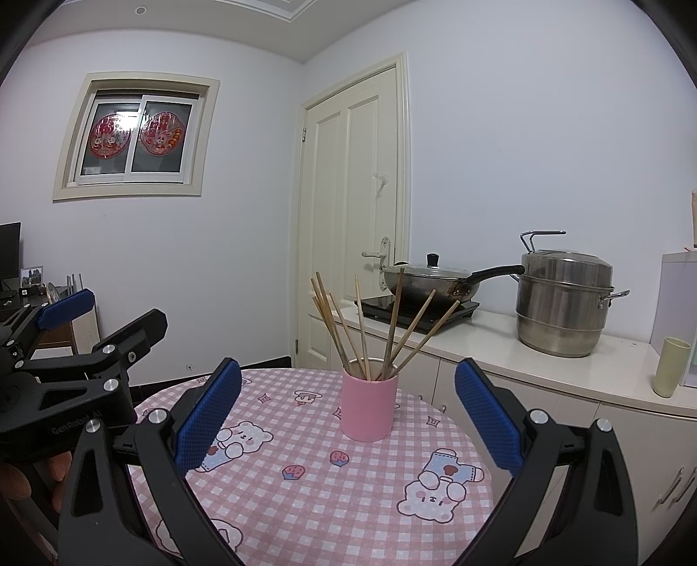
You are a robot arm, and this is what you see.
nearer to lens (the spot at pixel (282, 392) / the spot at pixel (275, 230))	The spot at pixel (282, 392).
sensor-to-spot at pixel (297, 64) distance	5.4 feet.
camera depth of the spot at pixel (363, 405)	1.1 feet.
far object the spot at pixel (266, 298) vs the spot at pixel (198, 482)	The spot at pixel (266, 298).
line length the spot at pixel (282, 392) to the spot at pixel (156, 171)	5.3 feet.
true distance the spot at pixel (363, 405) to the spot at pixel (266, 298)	5.2 feet.
